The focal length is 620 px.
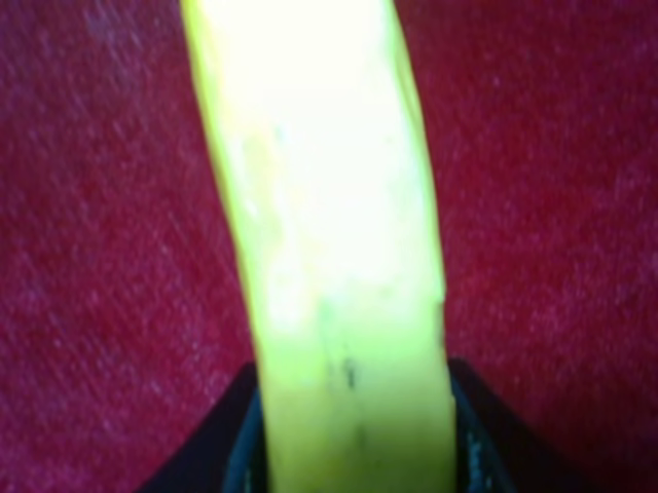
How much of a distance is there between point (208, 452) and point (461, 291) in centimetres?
5.9

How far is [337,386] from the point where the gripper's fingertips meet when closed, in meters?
0.032

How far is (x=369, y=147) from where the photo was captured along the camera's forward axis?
0.088 metres

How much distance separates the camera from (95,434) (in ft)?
0.401

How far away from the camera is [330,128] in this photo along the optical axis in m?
0.087

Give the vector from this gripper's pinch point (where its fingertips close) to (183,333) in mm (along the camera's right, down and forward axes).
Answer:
(-33, -14, 1)

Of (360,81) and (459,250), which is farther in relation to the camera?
(459,250)

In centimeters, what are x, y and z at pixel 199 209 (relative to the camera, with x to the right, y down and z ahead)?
(-2.4, -0.8, 11.9)

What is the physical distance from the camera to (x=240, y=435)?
88 millimetres

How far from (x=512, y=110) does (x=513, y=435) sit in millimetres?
61

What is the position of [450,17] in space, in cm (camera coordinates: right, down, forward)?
(2.3, -4.4, 11.8)

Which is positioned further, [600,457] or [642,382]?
[642,382]

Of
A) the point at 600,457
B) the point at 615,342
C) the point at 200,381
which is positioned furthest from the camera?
the point at 615,342

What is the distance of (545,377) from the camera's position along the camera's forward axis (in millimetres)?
128

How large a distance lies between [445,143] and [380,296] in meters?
0.044

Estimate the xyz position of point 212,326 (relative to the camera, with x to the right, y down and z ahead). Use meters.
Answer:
(-0.023, 0.015, 0.121)

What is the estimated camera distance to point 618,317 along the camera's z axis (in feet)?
0.419

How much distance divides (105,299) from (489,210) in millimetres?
77

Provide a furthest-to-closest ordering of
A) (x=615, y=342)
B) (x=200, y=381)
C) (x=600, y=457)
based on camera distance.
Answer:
1. (x=615, y=342)
2. (x=200, y=381)
3. (x=600, y=457)

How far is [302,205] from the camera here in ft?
0.289

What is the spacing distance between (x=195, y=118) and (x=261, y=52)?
0.112ft

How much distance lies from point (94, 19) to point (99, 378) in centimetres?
6.7

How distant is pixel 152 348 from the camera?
12.1 centimetres

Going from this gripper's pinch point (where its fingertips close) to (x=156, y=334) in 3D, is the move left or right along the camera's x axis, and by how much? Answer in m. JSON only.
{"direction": "left", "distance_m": 0.038}

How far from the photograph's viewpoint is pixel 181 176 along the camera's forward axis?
0.386ft

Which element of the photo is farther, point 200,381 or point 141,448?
point 200,381
